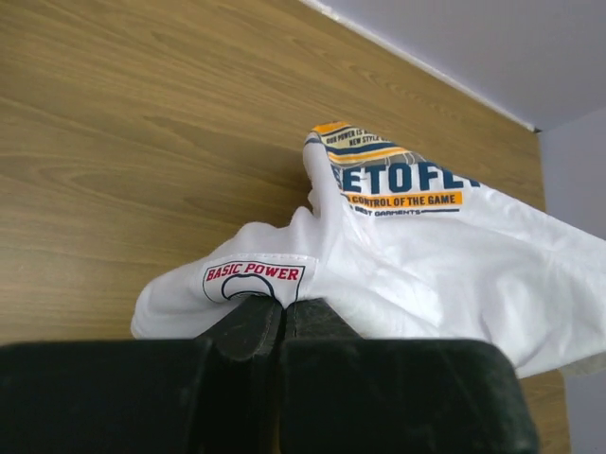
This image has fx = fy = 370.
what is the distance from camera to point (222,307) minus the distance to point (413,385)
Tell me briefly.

About 3.9 in.

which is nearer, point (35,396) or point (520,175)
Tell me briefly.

Going with point (35,396).

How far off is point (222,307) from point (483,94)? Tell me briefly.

Around 28.3 in, point to point.

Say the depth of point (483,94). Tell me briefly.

The camera is 26.9 in from point (483,94).

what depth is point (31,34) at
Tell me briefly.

It's about 12.5 in away.

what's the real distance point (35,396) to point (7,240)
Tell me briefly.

I'd say 12.9 in.

